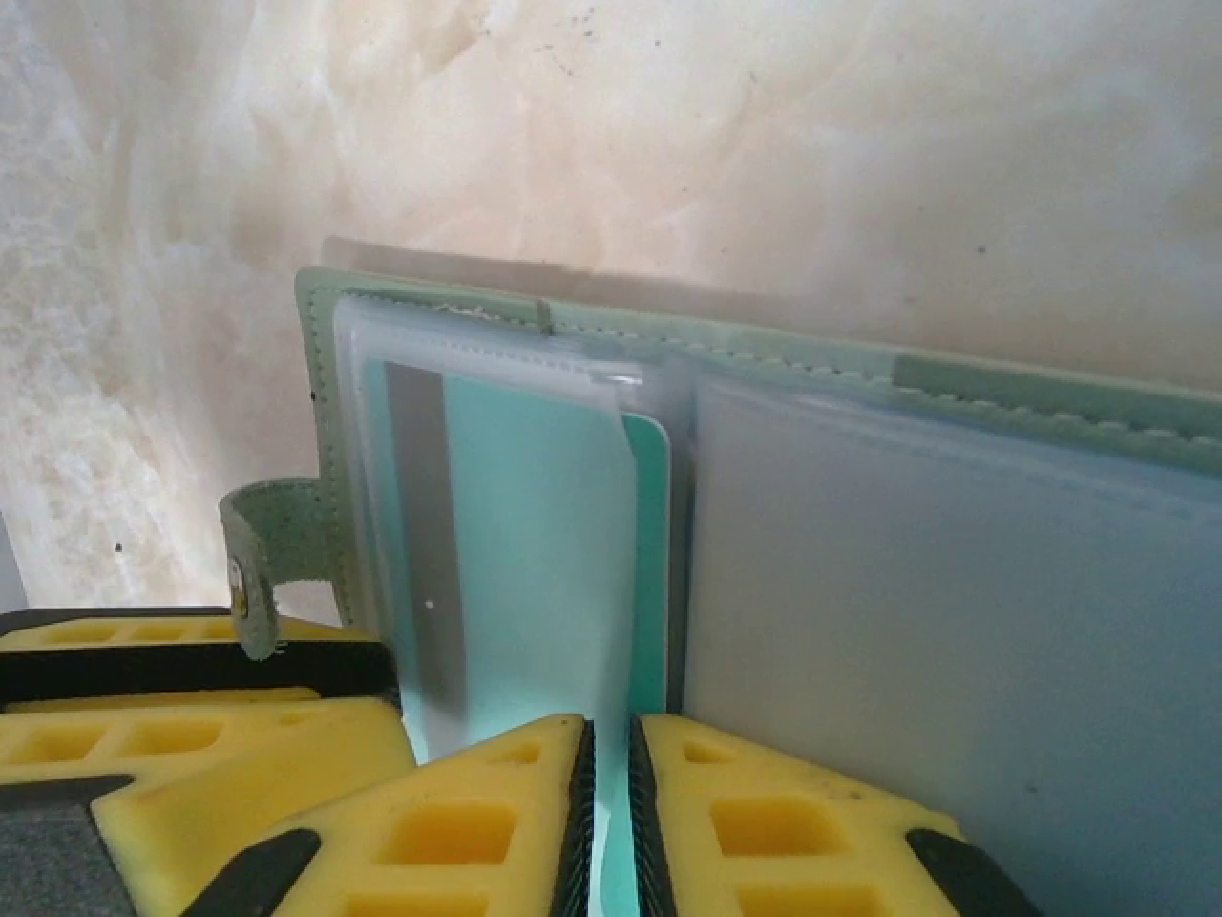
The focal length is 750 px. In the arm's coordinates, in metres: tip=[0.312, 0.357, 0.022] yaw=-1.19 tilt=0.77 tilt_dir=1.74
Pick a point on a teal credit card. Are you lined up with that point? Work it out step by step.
Teal credit card: pixel (655, 554)
Spot straight below the gripper: (634, 737)
Error right in the picture ≈ 0.003 m
Error up in the picture ≈ 0.026 m
Picture right, in the arm's axes = (cos(yaw), sin(yaw)) = (cos(-1.19), sin(-1.19)) = (0.372, -0.928)
Picture up, in the arm's axes = (-sin(yaw), cos(yaw)) = (0.928, 0.372)
Move = error right × picture right + error up × picture up = 0.003 × (0.372, -0.928) + 0.026 × (0.928, 0.372) = (0.025, 0.007) m
Goal = tip + move = (0.312, 0.357) + (0.025, 0.007) = (0.337, 0.364) m
Length of the move = √(0.025² + 0.007²) = 0.026 m
Lined up (within 0.02 m)? 0.026 ≥ 0.02, so no
